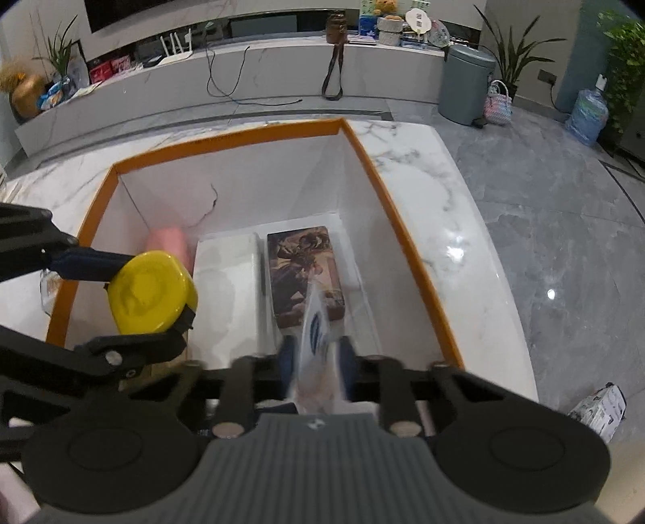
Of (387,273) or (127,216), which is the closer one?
(387,273)

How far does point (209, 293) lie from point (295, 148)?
5.57 inches

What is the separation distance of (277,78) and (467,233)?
1466mm

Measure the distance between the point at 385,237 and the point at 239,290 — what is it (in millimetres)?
121

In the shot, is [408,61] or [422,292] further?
[408,61]

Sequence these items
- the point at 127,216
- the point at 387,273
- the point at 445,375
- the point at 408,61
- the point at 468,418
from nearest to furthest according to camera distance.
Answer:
the point at 468,418 < the point at 445,375 < the point at 387,273 < the point at 127,216 < the point at 408,61

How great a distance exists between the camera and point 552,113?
58.71 inches

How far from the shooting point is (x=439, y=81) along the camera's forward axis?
130.1 centimetres

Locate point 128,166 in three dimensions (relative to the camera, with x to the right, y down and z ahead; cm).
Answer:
(-16.6, -9.2, 21.7)

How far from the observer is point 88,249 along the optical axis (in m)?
0.13

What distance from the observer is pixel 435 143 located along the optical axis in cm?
42.3

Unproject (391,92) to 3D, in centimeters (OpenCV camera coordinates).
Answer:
(39.8, -96.2, 139.2)

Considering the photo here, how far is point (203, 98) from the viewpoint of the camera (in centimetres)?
140.7

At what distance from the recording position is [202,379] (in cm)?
7.9

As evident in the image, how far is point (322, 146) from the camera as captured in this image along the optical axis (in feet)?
0.81

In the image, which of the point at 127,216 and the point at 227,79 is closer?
the point at 127,216

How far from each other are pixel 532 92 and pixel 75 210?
245.8 centimetres

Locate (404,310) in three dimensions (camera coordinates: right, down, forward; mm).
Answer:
(51, 23, 170)

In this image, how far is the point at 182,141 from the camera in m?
0.44

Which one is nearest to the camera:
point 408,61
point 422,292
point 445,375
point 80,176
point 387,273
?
point 445,375

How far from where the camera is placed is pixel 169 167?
0.23m

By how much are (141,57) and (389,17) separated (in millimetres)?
1486

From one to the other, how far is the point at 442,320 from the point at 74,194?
0.56 m
